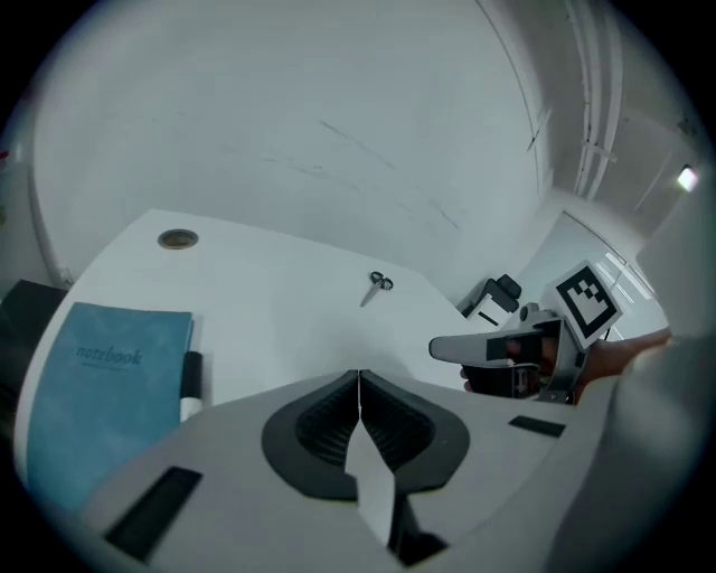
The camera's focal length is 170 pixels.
distance from camera to point (320,185) (centimeters)? A rough figure will do. Number only. 51
Which is nearer to the camera, would you say: point (308,250) or point (307,204)? point (308,250)
Estimate the camera's range to point (505,228). Use centimeters. A rough figure will do. Number only. 130
